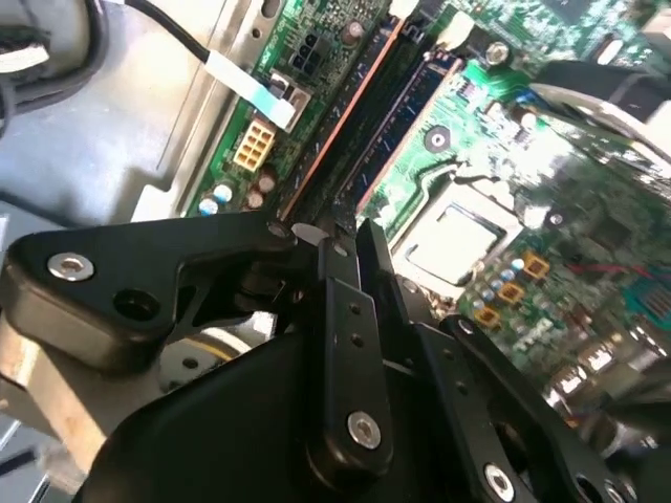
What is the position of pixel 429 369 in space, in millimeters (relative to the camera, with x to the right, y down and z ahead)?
(19, 24, 85)

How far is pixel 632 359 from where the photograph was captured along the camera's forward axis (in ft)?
0.695

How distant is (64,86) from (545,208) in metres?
0.221

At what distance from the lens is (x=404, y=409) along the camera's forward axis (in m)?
0.080

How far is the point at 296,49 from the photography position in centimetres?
15.8

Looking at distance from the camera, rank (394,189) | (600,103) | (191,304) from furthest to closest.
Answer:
1. (394,189)
2. (600,103)
3. (191,304)

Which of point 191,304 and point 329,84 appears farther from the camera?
point 329,84

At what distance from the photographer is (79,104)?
18.2 centimetres

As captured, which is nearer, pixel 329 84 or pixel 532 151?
pixel 329 84

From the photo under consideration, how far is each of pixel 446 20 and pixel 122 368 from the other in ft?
0.485

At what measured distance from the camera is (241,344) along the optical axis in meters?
0.233

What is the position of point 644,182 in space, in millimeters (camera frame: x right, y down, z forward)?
(117, -26, 155)

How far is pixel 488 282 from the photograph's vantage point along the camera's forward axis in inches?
8.48

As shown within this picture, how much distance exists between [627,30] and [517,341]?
6.38 inches

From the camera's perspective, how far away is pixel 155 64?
17.6 centimetres

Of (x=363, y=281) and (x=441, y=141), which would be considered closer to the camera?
(x=363, y=281)

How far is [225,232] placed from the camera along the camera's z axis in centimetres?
9.9

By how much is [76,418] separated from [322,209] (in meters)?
0.131

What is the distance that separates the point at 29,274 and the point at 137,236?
22mm

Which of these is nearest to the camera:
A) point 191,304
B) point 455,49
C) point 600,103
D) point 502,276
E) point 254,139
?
point 191,304

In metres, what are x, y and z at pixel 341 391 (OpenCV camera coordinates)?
(0.001, 0.023, 0.067)

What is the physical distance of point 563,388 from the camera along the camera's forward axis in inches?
10.17

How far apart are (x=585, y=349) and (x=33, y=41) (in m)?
0.302
